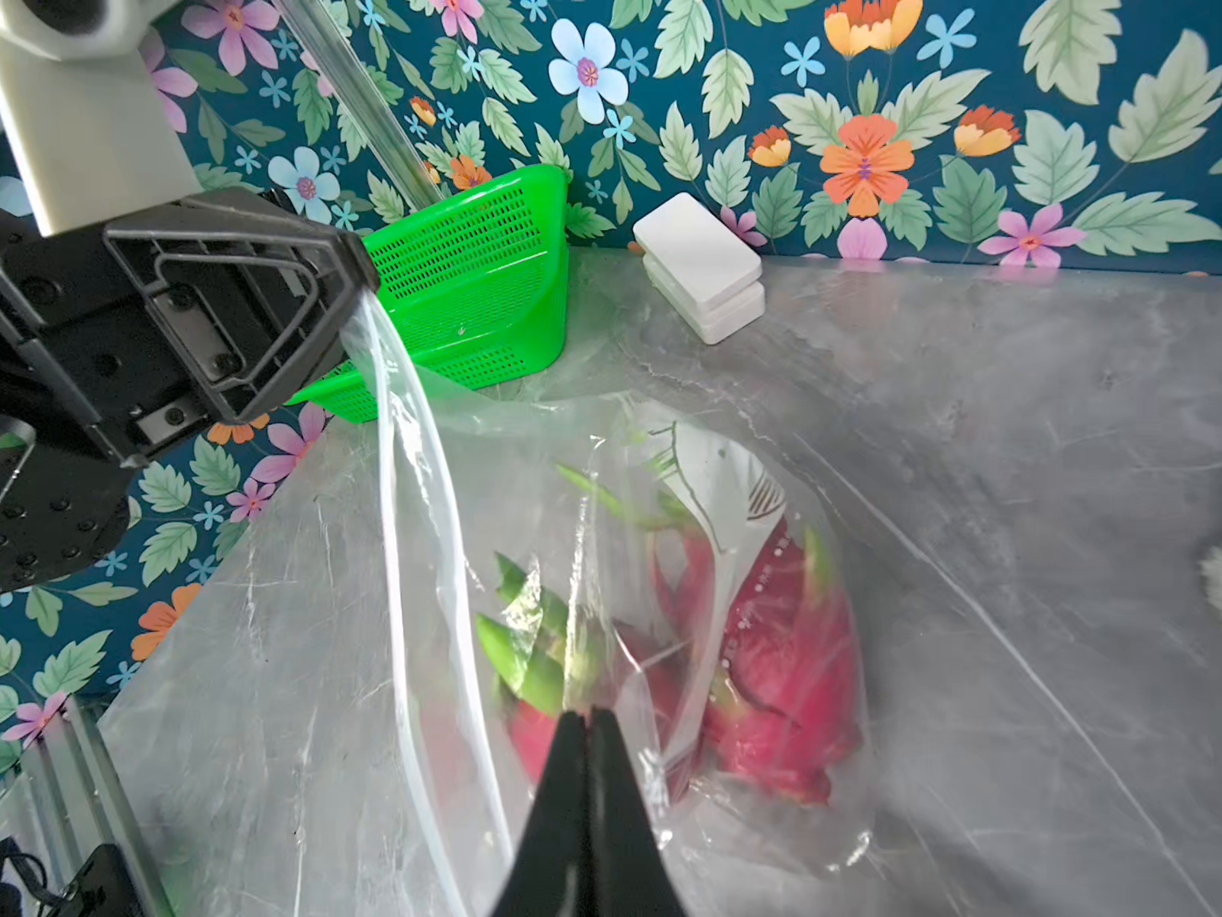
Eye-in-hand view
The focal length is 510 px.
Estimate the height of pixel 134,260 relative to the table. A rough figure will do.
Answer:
About 335 millimetres
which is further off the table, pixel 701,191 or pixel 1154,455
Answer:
Pixel 701,191
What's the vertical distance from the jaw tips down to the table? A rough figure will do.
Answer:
About 270 millimetres
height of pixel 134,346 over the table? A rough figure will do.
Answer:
About 320 millimetres
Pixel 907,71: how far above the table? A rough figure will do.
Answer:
About 142 millimetres
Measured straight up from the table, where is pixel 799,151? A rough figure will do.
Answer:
About 90 millimetres
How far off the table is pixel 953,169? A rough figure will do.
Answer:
About 71 millimetres
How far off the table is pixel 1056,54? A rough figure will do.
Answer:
About 141 millimetres
